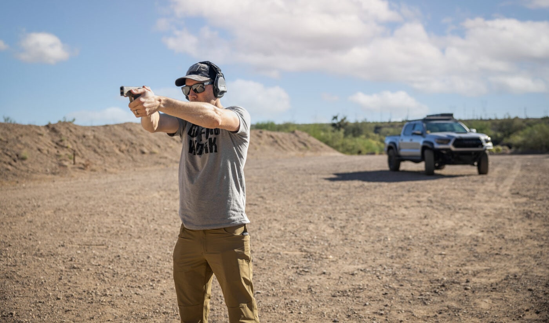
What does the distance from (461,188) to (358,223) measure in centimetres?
556

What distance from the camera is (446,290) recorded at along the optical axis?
5074mm

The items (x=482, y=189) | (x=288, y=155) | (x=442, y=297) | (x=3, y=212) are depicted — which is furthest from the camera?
(x=288, y=155)

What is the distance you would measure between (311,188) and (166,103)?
36.6ft

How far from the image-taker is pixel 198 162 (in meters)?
2.93

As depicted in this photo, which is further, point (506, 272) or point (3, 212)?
point (3, 212)

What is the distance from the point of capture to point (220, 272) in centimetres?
284

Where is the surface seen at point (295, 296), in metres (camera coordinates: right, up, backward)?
(0.22, -1.45, -4.88)

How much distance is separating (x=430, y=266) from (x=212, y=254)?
159 inches

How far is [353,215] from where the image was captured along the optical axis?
946 centimetres

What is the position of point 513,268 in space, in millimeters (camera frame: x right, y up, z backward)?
(3052, -1367, -5805)

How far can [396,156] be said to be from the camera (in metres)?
18.1

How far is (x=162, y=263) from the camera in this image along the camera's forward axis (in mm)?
5992

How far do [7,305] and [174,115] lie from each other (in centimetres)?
320

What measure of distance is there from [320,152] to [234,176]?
3608cm

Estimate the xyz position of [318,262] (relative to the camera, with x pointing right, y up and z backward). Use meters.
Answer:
(0.60, -1.37, -6.20)

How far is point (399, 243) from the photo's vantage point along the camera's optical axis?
7160 mm

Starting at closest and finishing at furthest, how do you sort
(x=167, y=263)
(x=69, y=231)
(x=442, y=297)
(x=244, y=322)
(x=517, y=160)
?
(x=244, y=322) → (x=442, y=297) → (x=167, y=263) → (x=69, y=231) → (x=517, y=160)

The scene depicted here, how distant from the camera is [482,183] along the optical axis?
552 inches

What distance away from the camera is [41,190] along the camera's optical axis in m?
12.9

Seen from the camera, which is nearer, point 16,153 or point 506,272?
point 506,272

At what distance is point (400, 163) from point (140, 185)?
10.2m

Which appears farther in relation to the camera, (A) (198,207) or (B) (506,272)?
(B) (506,272)
